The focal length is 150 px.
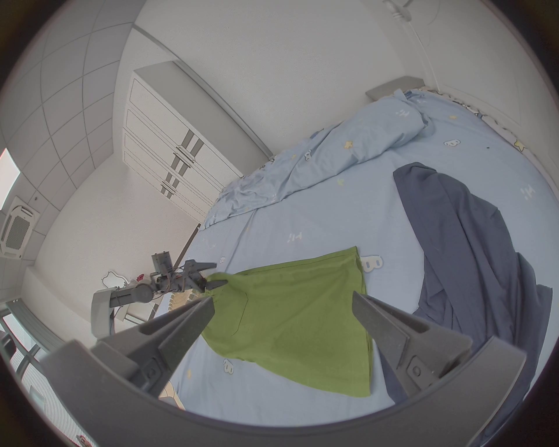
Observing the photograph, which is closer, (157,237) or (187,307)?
(187,307)

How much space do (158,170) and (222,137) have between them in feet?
3.65

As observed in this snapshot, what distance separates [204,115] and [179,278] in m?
1.46

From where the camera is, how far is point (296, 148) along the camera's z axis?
72.3 cm

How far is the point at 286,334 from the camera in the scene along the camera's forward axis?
23.7 centimetres

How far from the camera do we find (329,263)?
11.41 inches

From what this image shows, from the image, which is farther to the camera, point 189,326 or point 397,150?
point 397,150

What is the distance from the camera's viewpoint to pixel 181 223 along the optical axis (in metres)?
3.22

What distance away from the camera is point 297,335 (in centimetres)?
22.7

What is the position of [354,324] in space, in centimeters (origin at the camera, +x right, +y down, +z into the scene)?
(12.2, 16.0, 20.0)

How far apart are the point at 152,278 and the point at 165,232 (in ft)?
11.11

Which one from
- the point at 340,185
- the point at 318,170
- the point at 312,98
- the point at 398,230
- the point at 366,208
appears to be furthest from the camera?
the point at 312,98

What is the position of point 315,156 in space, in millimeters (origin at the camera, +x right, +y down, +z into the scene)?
(145, -269, 557)

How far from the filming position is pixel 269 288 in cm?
35.6

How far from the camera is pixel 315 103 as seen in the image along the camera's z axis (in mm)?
1103

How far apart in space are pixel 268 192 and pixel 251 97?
120.7 centimetres

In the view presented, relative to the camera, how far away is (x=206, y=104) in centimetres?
116.3

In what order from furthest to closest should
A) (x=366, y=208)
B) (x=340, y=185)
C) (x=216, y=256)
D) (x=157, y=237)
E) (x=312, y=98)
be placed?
(x=157, y=237), (x=312, y=98), (x=216, y=256), (x=340, y=185), (x=366, y=208)

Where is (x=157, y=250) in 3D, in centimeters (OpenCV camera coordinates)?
(-263.0, 55.7, 270.8)

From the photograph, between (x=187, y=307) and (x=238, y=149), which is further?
(x=238, y=149)

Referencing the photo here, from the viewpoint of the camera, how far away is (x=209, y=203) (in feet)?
6.26

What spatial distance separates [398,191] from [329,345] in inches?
13.78

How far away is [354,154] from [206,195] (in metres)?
1.78
